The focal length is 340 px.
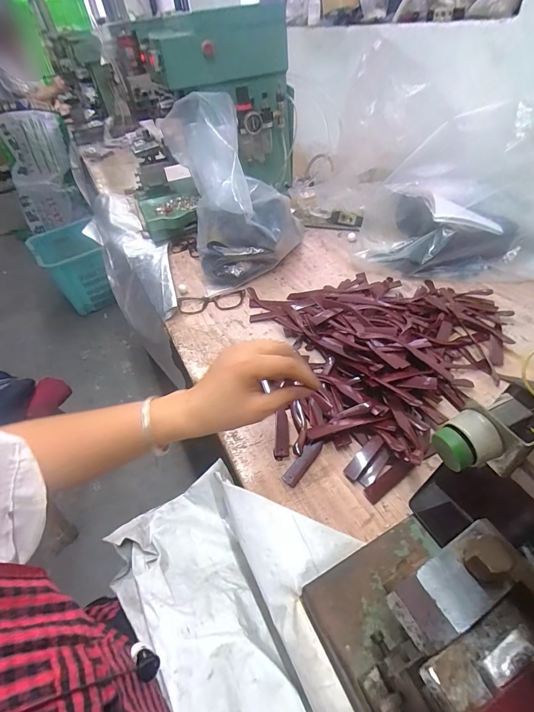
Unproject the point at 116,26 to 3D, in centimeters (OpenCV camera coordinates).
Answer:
(-37.5, -82.1, 85.9)

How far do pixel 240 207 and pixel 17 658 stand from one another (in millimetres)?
695

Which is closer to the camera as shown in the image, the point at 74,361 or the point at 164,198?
the point at 164,198

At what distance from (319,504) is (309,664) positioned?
151mm

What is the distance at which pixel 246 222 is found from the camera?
0.746 m

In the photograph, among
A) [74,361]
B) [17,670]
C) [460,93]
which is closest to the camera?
[17,670]

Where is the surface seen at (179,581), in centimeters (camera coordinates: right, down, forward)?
(-10.9, 28.0, 42.7)

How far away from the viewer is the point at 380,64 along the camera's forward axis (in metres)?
0.774

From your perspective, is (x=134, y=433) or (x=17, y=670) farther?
(x=134, y=433)

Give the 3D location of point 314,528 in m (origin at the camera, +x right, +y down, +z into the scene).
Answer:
(0.055, 0.199, 0.398)

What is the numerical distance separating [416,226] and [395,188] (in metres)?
0.102

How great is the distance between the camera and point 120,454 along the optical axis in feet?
1.191

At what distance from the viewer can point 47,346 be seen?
2.255 m

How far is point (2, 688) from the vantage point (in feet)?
0.583

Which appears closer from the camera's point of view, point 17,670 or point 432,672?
point 432,672

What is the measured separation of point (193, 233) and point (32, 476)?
91.1cm

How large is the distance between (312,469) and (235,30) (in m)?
0.986

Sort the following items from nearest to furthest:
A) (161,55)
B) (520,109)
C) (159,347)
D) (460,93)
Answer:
(520,109)
(460,93)
(161,55)
(159,347)

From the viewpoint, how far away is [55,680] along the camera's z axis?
0.198m

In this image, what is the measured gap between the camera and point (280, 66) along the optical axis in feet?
2.879

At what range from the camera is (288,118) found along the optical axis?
3.174 ft

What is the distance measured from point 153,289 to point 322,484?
0.597 m

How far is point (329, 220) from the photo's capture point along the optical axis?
1.018m
